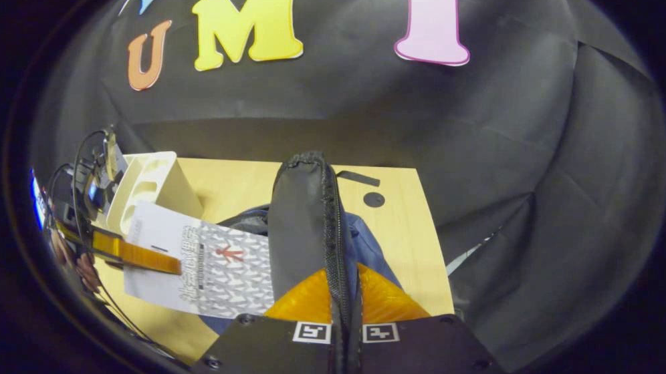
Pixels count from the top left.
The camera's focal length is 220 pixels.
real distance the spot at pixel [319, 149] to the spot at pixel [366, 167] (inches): 6
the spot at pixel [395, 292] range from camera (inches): 4
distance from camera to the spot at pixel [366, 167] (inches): 26
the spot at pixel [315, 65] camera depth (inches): 18
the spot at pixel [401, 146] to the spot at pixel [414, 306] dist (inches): 22
